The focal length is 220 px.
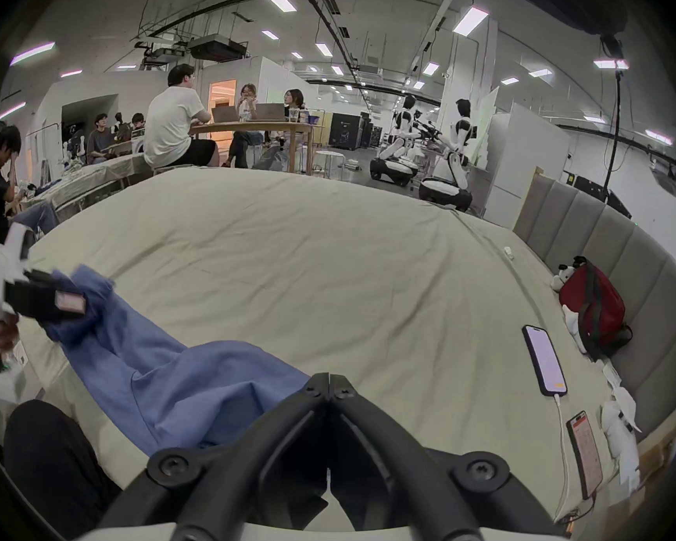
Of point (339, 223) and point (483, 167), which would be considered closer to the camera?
point (339, 223)

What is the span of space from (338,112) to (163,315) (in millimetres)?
8397

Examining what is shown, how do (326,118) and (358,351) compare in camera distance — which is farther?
(326,118)

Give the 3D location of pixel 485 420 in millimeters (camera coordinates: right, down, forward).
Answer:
(185, 184, 194)

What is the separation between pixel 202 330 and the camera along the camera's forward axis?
24.7 cm

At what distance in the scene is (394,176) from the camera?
10.873 ft

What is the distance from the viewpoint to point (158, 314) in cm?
24.6

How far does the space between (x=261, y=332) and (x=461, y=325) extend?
0.313 m

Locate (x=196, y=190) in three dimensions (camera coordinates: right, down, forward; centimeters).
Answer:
(-52.1, -30.1, 68.5)

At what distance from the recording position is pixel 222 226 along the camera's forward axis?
47.9 centimetres

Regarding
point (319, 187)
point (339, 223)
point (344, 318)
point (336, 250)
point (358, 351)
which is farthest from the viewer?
point (319, 187)

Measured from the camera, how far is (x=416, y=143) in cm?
329.6

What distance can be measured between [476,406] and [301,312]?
27.0cm

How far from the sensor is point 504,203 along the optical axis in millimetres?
2382

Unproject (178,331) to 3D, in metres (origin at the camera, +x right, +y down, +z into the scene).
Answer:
(-0.209, 0.079, 0.236)

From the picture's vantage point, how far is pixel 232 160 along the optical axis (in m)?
2.376

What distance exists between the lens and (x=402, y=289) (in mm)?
381

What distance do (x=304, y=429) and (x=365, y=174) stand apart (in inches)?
161.83

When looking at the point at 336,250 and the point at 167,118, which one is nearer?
the point at 336,250

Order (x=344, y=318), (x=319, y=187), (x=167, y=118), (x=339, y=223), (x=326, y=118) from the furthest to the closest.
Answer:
(x=326, y=118) > (x=167, y=118) > (x=319, y=187) > (x=339, y=223) > (x=344, y=318)

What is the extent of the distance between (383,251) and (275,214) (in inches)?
11.81

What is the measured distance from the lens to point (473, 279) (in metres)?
0.454

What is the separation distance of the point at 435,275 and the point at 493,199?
9.536 ft
